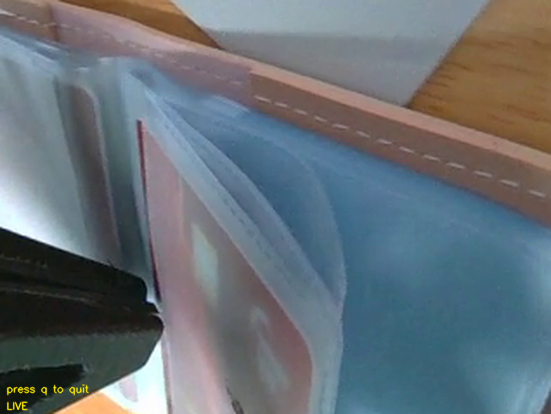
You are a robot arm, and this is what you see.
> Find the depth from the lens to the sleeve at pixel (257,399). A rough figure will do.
about 89 millimeters
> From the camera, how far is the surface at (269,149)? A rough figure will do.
about 89 millimeters
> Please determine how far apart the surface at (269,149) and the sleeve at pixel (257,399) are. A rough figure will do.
about 33 millimeters
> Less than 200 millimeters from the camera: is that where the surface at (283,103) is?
yes
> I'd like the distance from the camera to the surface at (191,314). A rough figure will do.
about 106 millimeters
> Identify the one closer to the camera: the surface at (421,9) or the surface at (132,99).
the surface at (421,9)
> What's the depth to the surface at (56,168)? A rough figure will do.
about 122 millimeters
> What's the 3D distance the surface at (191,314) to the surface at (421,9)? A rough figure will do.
about 56 millimeters
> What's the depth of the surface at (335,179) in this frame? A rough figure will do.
about 85 millimeters
